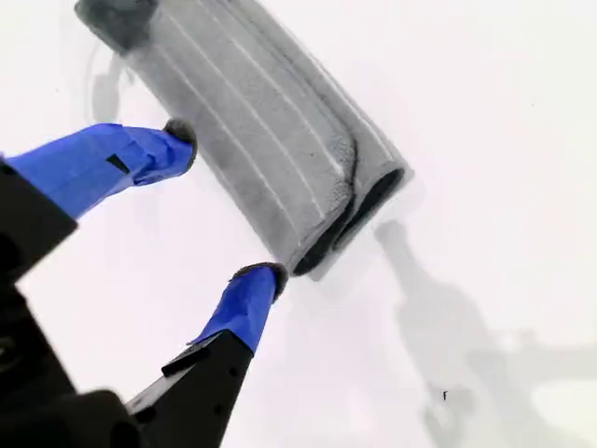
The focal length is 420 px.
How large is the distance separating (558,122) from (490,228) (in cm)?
5.7

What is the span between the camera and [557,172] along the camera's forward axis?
7.62 inches

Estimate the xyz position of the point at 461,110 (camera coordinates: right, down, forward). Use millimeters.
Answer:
(81, -57, 214)

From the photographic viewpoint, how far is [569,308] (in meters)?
0.195

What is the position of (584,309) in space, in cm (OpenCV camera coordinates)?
(12.8, 3.9, 19.2)

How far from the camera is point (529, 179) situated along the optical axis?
201mm

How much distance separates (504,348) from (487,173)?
87 mm

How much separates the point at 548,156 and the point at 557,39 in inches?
2.01

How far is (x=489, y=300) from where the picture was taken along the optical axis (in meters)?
0.213

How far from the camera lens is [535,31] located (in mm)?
190

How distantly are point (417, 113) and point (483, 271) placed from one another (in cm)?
8.9

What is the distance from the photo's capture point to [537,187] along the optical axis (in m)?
0.199

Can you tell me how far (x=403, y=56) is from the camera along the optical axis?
8.89 inches

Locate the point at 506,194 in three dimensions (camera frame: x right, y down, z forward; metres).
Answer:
(0.100, -0.014, 0.207)

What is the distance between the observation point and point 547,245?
7.85 inches

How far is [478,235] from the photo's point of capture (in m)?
0.215

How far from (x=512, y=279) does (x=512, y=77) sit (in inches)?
3.81

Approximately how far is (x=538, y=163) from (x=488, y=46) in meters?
0.061
